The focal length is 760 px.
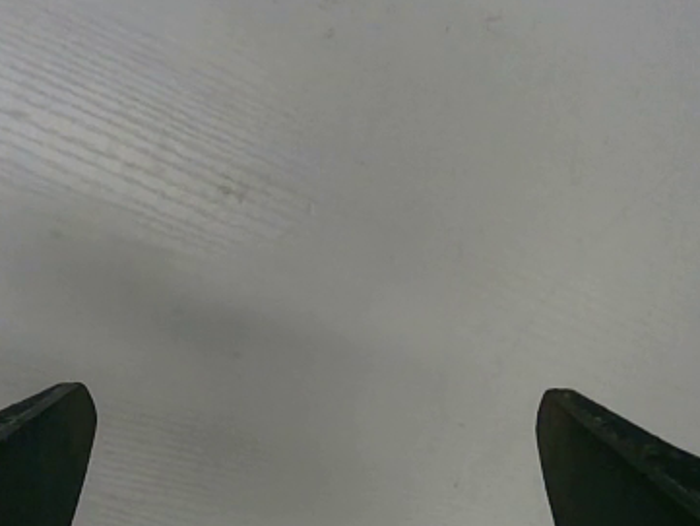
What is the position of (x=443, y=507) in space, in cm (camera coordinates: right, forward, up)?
(3.9, 31.3, -10.3)

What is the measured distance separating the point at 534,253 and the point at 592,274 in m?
0.031

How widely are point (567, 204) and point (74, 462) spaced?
0.238m

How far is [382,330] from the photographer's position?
0.973 ft

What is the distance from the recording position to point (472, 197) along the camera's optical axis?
0.305 m

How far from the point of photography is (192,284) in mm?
270

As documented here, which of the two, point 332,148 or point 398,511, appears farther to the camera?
point 398,511

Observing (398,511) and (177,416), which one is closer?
(177,416)

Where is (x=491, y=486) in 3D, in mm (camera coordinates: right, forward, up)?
(61, 321, -96)

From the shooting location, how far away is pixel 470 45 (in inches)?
11.77

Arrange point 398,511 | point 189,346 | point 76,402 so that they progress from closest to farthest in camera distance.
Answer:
point 76,402
point 189,346
point 398,511

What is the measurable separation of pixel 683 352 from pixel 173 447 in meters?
0.234

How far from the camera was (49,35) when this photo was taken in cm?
24.8

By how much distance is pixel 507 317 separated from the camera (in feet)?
1.034

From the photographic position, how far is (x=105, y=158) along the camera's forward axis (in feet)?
0.842

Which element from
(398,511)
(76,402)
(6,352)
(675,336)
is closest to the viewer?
(76,402)

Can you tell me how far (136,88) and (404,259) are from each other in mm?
116

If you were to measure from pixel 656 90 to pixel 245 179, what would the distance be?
7.25 inches

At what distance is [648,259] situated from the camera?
0.338m

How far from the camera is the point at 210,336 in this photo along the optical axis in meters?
0.273

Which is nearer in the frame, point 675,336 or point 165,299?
point 165,299

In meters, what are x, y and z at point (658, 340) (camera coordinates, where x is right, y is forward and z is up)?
(0.141, 0.344, -0.035)

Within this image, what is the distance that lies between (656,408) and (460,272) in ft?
0.407
